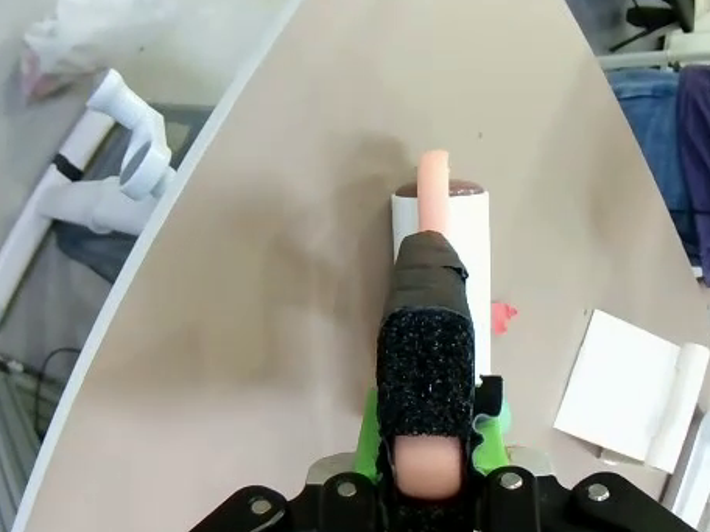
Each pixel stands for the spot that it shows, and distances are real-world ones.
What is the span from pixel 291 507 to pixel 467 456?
0.120ft

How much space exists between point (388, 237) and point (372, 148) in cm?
4.3

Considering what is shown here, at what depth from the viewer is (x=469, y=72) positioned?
0.295m

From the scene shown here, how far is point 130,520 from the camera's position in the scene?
197mm

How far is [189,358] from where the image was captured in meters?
0.209

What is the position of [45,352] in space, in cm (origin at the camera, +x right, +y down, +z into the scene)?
(-58.0, 16.7, 94.2)

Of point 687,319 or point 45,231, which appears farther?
point 45,231

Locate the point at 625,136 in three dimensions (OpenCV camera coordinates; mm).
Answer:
(233, -111, 439)

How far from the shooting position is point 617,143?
0.430 m

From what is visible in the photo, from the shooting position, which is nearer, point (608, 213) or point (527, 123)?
point (527, 123)

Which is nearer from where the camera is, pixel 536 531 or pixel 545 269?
pixel 536 531

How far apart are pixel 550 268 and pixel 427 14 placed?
0.195 m

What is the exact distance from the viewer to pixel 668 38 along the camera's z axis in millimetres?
2222

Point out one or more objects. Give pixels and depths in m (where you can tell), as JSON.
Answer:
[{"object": "pink scrap", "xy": [503, 313], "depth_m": 0.337}, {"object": "drum", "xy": [470, 263]}]

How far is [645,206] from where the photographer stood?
1.590 ft

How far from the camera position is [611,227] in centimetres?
43.6

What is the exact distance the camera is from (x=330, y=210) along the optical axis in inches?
9.64

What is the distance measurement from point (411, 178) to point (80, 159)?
0.859 metres
